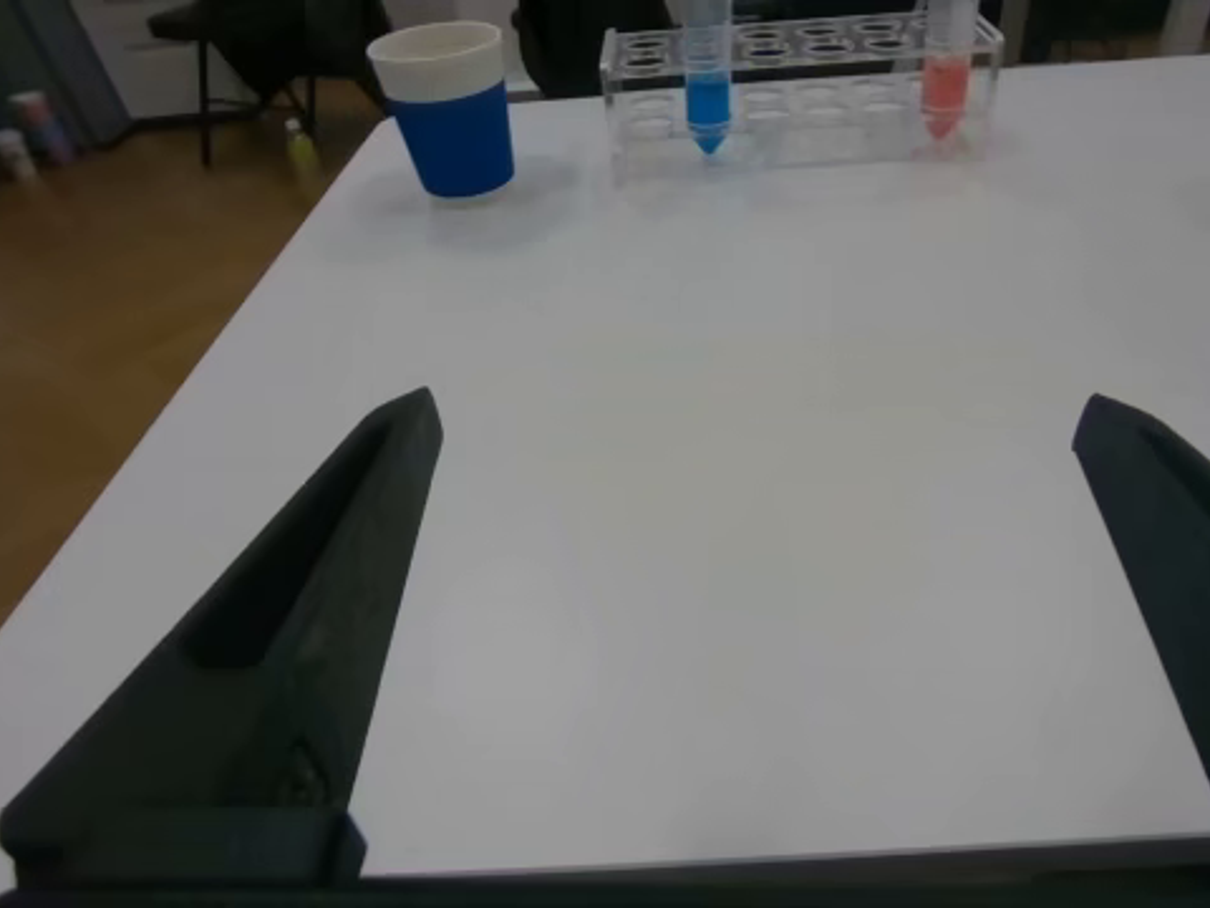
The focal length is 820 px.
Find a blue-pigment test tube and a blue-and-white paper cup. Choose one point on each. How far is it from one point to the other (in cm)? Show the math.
Blue-pigment test tube: at (704, 49), depth ≈ 47.9 cm
Blue-and-white paper cup: at (437, 61), depth ≈ 44.4 cm
Difference in the image plane ≈ 14.9 cm
Depth difference = 47.9 − 44.4 = 3.5 cm
Straight-line distance = √(difference in the image plane² + depth difference²) = √(14.9² + 3.5²) = 15.3 cm
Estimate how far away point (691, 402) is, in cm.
35.3
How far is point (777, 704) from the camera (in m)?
0.24
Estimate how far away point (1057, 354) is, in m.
0.36
